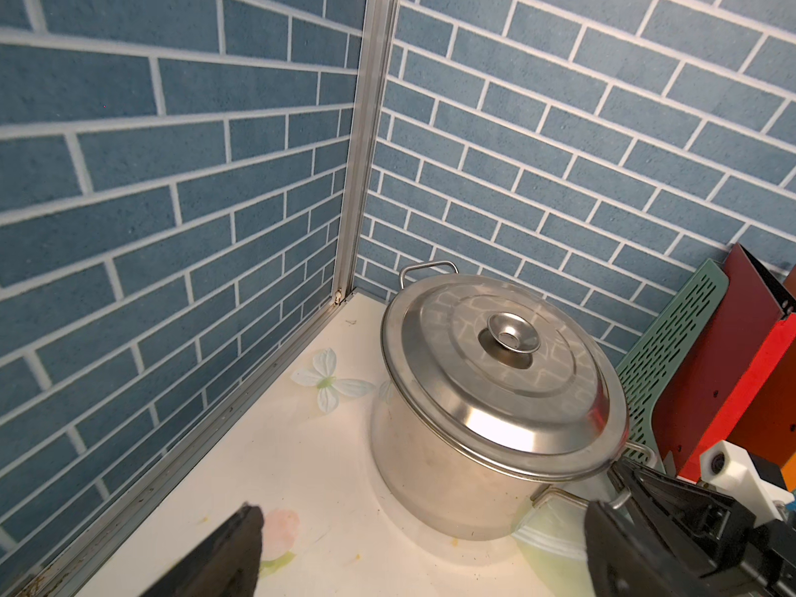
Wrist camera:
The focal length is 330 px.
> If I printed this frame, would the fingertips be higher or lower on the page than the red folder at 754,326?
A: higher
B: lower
B
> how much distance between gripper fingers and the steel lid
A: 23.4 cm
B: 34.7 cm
A
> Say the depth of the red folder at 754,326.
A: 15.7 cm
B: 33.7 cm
B
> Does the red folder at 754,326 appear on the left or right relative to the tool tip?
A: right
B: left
A
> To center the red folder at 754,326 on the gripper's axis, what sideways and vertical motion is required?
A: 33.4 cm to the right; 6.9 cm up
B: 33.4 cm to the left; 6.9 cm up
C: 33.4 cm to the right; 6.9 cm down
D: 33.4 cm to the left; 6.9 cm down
C
